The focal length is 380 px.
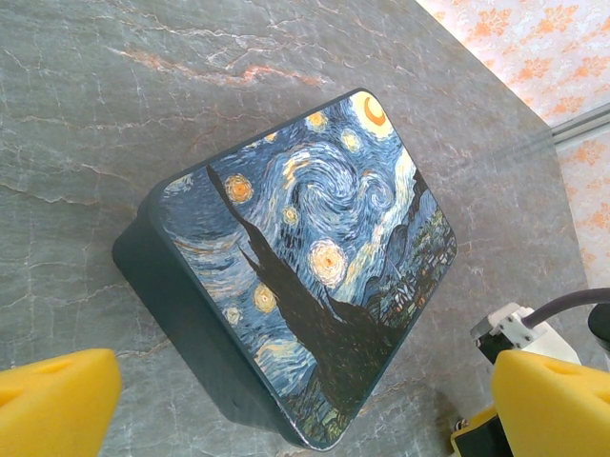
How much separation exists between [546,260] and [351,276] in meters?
0.485

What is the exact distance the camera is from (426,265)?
226 mm

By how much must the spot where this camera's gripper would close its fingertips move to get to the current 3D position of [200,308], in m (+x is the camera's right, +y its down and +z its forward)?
(-0.039, -0.004, 0.049)

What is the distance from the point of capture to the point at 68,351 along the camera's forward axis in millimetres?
169

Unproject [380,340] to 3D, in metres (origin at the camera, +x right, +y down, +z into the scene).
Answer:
(0.040, 0.055, 0.186)

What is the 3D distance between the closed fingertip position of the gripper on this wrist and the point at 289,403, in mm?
63

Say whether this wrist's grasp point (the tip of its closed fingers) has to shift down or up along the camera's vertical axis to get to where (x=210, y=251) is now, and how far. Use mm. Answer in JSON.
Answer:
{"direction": "up", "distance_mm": 26}

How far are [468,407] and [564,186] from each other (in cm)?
54.9

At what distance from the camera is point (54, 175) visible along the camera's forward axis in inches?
7.30

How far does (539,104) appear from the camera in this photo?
71.4 centimetres

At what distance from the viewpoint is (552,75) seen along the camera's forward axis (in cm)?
65.9

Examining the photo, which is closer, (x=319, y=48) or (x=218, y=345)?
(x=218, y=345)

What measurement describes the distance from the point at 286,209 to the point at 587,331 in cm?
61.1

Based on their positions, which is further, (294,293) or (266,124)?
(266,124)

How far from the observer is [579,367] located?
0.260 ft

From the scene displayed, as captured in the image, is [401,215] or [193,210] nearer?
[193,210]

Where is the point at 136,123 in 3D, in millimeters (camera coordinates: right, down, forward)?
(-96, -62, 219)

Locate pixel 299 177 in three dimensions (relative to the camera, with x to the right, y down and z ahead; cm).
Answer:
(0.0, -2.5, 18.2)

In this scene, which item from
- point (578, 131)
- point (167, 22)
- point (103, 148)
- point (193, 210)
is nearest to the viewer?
point (193, 210)

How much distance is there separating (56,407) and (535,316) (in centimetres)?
28.2

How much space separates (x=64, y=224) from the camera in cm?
18.2

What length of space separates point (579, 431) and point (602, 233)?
813 mm

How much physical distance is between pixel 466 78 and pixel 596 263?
0.442 m

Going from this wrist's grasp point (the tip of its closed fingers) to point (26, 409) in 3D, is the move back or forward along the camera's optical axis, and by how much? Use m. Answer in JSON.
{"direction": "back", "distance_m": 0.029}

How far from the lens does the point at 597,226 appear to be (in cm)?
70.4

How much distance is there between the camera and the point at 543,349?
0.814 ft

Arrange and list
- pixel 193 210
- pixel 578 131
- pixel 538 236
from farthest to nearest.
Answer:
1. pixel 578 131
2. pixel 538 236
3. pixel 193 210
